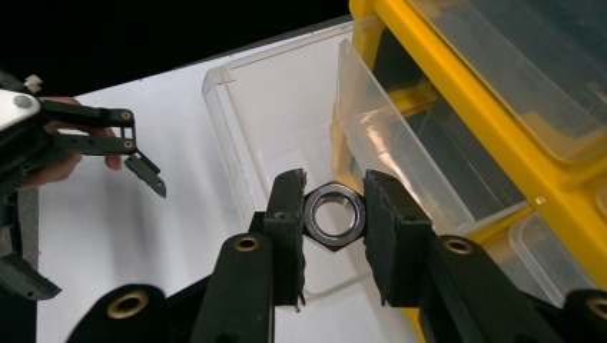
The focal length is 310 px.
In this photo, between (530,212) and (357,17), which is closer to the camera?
(530,212)

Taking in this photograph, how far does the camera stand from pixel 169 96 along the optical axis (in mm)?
402

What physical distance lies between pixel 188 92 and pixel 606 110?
0.405 metres

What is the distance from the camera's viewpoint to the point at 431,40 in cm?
13.2

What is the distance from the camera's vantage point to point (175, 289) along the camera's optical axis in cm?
29.2

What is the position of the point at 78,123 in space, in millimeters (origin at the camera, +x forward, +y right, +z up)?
(229, -167, 35)

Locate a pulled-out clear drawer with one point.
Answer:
(258,122)

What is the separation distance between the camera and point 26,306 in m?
0.293

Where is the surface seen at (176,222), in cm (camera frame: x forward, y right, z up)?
(32.4, -13.2, -5.3)

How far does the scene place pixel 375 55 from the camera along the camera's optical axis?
185 mm

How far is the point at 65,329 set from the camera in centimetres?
27.6

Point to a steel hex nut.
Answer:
[332, 215]

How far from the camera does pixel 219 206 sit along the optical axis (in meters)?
0.332

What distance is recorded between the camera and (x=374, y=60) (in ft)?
0.622

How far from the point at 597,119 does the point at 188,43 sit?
0.740 meters

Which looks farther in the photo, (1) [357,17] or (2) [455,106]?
(1) [357,17]

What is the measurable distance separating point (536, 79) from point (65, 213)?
405 millimetres

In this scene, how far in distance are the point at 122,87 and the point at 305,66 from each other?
1.109 ft

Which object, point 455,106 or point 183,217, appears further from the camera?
point 183,217
